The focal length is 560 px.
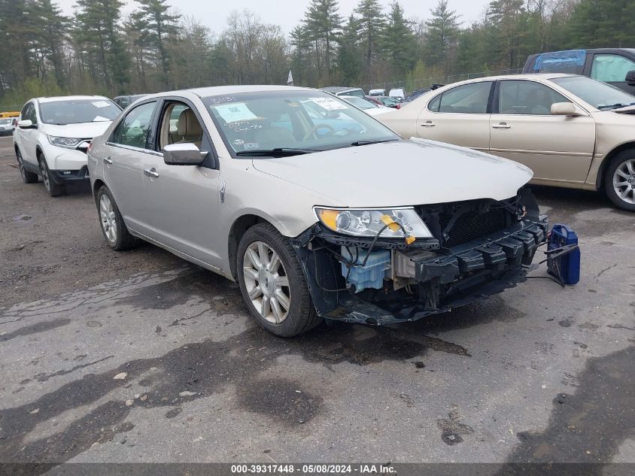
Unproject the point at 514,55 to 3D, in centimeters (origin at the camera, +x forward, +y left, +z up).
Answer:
(5789, -2029, 1879)

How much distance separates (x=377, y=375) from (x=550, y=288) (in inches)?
76.0

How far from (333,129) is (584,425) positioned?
2.83 metres

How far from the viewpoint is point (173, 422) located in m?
2.92

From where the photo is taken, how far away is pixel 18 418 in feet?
10.1

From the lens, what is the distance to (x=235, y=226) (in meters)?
3.97

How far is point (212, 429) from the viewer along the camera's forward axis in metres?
2.85

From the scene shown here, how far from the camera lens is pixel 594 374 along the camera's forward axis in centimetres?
315

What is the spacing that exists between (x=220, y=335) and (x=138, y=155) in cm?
211

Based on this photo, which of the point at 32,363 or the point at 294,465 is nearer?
the point at 294,465

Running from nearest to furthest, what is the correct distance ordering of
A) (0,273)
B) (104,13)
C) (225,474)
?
(225,474), (0,273), (104,13)

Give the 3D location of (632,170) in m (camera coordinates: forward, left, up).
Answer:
(6.31, -3.52, 0.76)

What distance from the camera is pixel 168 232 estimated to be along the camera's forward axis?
15.9 ft

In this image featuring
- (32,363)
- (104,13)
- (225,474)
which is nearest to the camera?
(225,474)

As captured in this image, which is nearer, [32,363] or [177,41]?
[32,363]

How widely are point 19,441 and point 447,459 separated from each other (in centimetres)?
212

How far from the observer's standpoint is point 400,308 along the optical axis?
334 cm

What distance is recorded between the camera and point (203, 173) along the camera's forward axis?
13.8 ft

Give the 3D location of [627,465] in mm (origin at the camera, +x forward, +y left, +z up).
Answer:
(2429, -1334, -979)

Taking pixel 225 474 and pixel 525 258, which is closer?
pixel 225 474

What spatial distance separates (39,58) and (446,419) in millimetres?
62974

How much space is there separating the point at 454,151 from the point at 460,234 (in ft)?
3.23

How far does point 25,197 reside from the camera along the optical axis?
10.3 m
